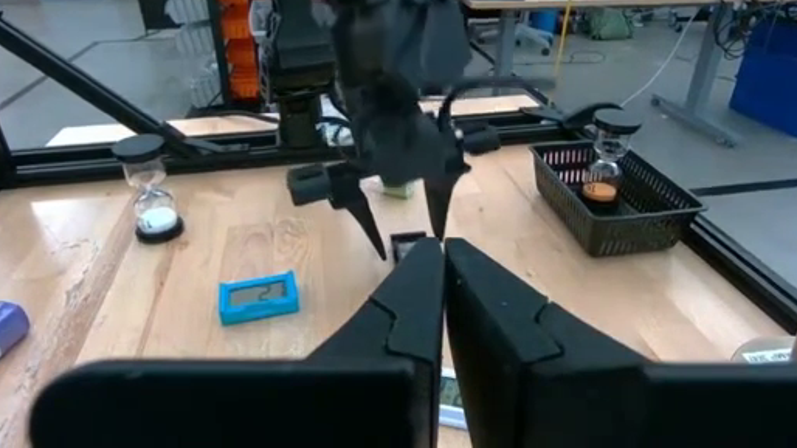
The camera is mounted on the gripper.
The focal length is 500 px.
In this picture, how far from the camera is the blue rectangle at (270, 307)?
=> 40.6 centimeters
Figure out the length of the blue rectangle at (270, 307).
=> 6.2 centimeters
